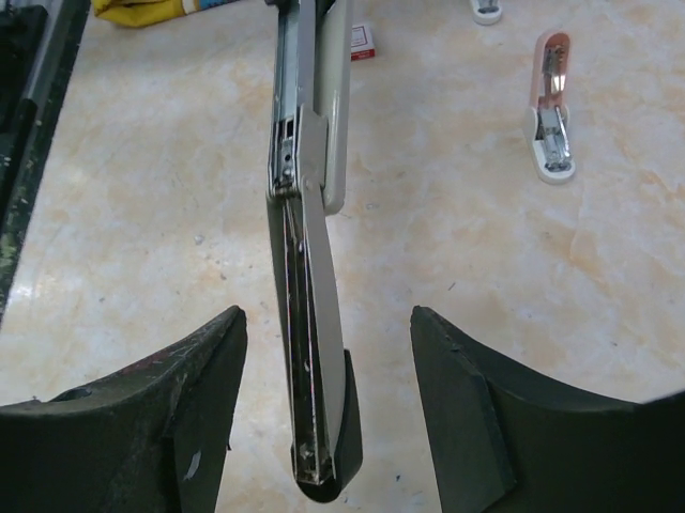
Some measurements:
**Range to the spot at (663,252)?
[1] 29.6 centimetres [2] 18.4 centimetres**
[1] 29.6 centimetres

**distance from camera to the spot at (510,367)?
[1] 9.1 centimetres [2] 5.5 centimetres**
[1] 9.1 centimetres

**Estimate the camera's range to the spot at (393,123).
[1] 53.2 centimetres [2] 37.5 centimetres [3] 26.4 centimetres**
[2] 37.5 centimetres

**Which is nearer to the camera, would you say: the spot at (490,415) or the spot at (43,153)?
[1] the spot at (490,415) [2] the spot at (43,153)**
[1] the spot at (490,415)

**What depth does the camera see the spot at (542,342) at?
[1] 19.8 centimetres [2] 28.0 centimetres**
[2] 28.0 centimetres

